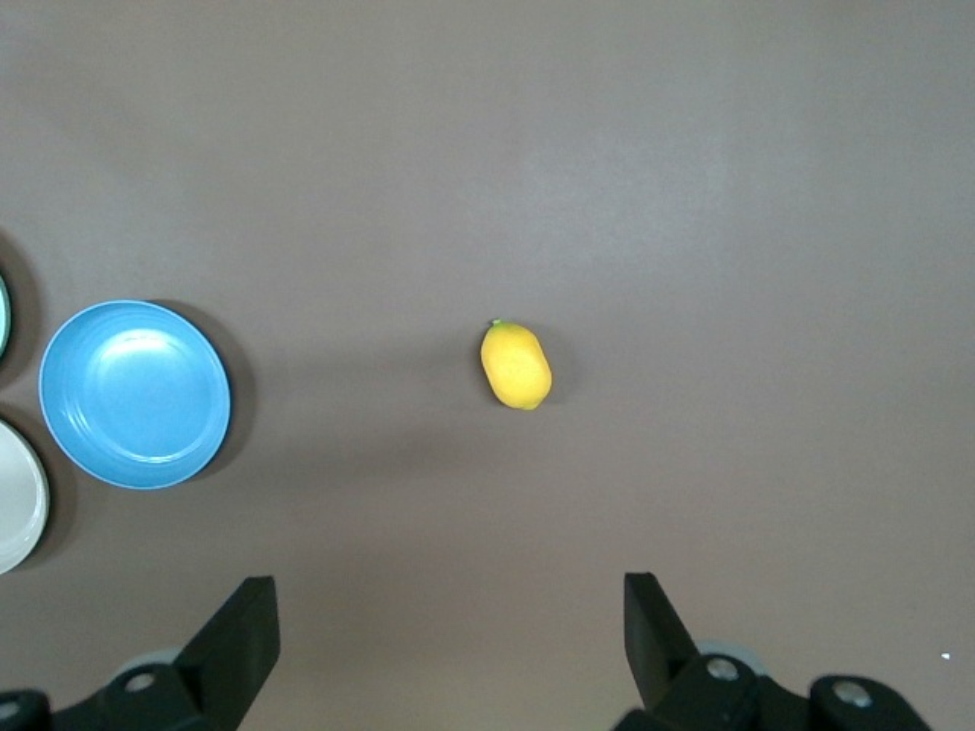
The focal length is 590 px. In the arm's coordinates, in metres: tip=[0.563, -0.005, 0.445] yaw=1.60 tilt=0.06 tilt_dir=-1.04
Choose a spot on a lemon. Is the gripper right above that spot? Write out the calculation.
Lemon: at (515, 366)
Spot straight below the gripper: (498, 369)
Gap right in the picture ≈ 0.016 m
Gap up in the picture ≈ 0.005 m
Picture right, in the arm's axes = (cos(yaw), sin(yaw)) = (cos(1.60), sin(1.60)) = (-0.029, 1.000)
Picture up, in the arm's axes = (-sin(yaw), cos(yaw)) = (-1.000, -0.029)
Move = gap right × picture right + gap up × picture up = 0.016 × (-0.029, 1.000) + 0.005 × (-1.000, -0.029) = (-0.005, 0.016) m
Goal = tip + move = (0.563, -0.005) + (-0.005, 0.016) = (0.558, 0.011) m
Length of the move = √((-0.005)² + 0.016²) = 0.017 m
Lined up (within 0.02 m)? 0.017 < 0.02, so yes
